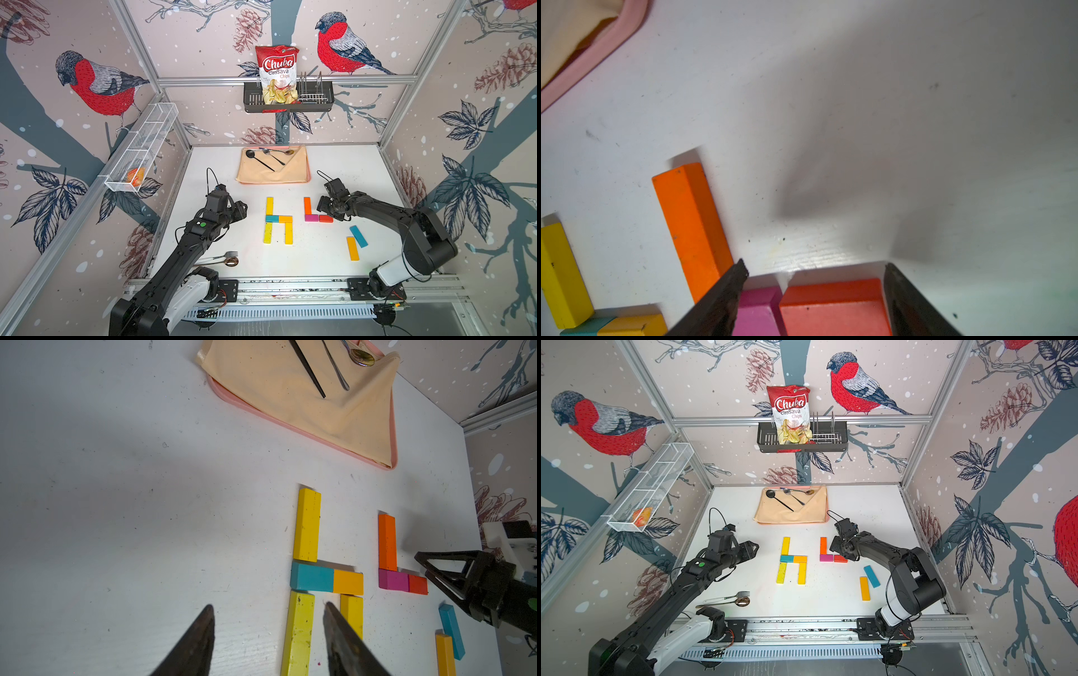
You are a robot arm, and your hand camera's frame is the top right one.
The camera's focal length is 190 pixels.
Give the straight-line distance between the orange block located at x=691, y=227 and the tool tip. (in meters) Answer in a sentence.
The straight-line distance between the gripper tips and the orange block located at x=691, y=227 is 0.081 m.

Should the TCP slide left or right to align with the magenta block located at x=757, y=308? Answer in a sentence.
Relative to the end effector, the magenta block located at x=757, y=308 falls on the left.

